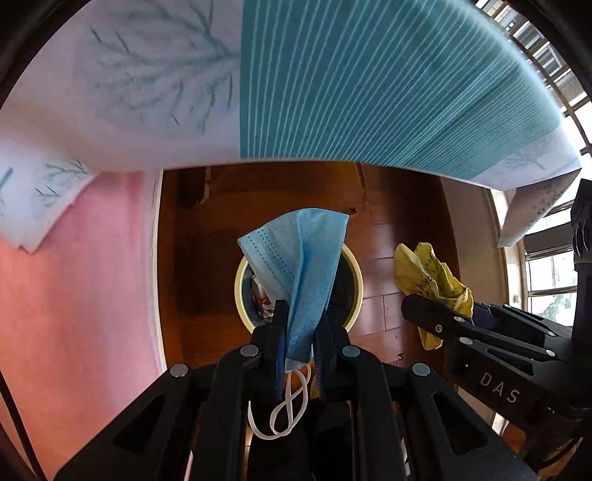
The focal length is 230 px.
- Depth of pixel (416, 266) from the viewer?
A. 3.2 in
B. 5.5 in
C. 1.9 in
D. 1.1 in
- B.
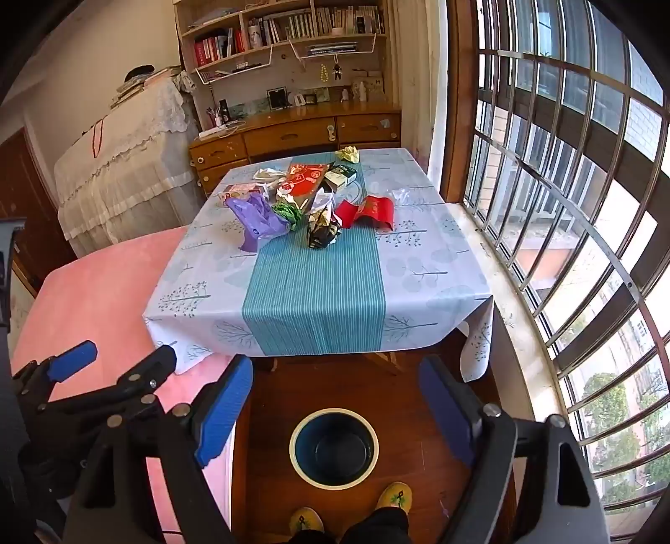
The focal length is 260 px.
- Depth of pixel (245, 98) from the viewer?
A. 29.6 in
B. 91.1 in
C. 16.9 in
D. 51.9 in
- D.
